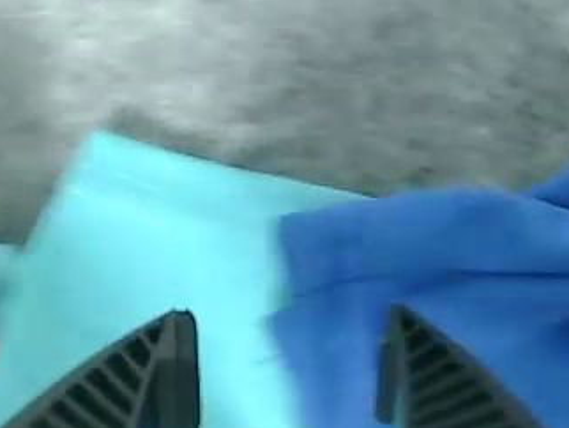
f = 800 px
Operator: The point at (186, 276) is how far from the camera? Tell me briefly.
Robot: The depth of the point at (186, 276) is 0.179 metres.
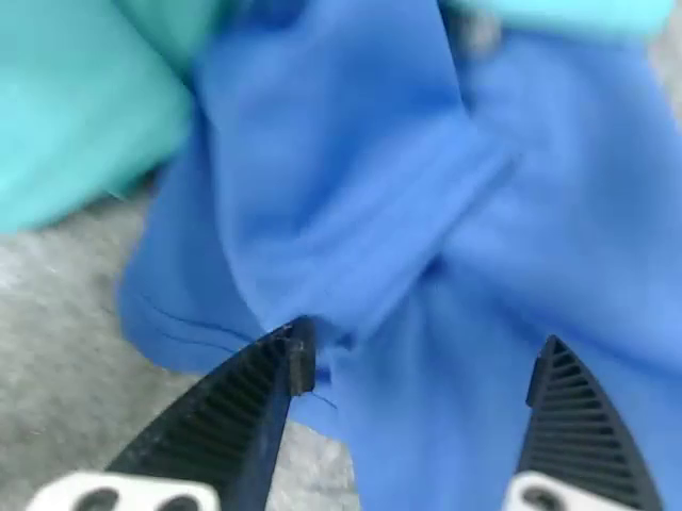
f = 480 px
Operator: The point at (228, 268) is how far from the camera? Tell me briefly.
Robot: The depth of the point at (228, 268) is 0.161 metres.
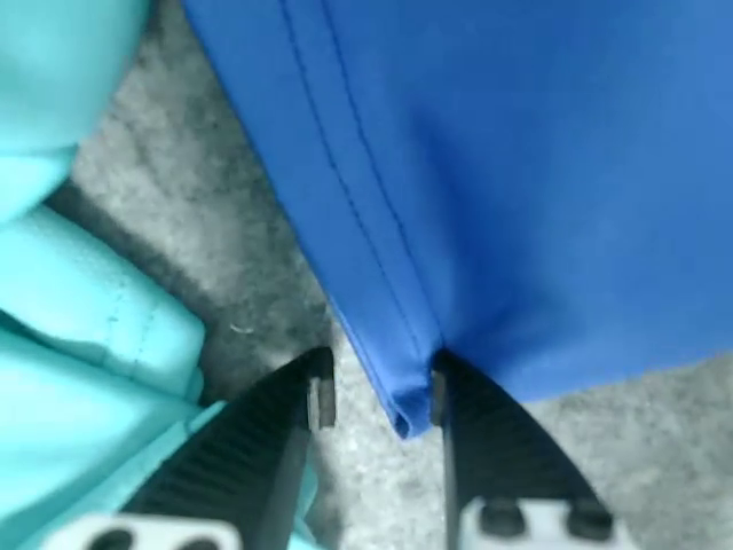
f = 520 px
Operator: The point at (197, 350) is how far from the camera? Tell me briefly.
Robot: The depth of the point at (197, 350) is 0.112 metres.
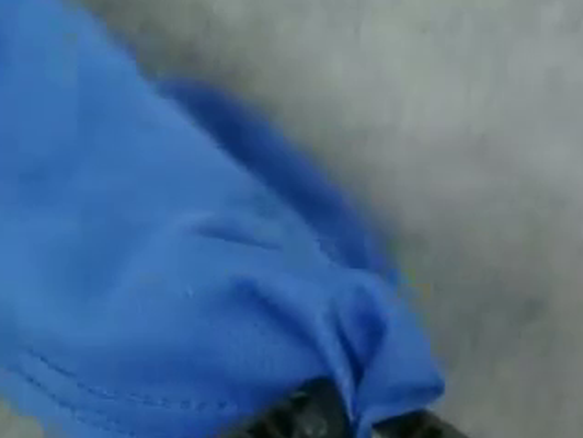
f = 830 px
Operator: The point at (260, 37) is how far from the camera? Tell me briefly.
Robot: The depth of the point at (260, 37) is 0.408 metres.
